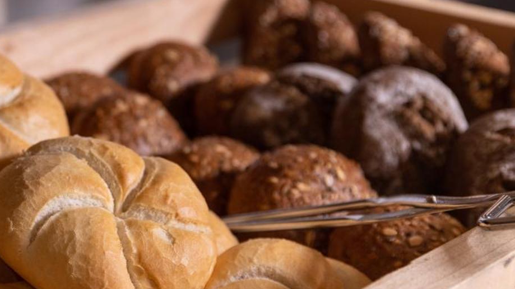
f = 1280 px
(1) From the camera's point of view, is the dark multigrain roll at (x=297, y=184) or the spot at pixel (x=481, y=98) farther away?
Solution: the spot at pixel (x=481, y=98)
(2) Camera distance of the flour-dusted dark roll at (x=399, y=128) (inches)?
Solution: 28.7 inches
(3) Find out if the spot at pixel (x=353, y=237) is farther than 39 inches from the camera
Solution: no
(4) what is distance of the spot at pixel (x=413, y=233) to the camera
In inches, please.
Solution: 25.1 inches
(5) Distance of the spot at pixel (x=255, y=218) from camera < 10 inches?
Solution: no
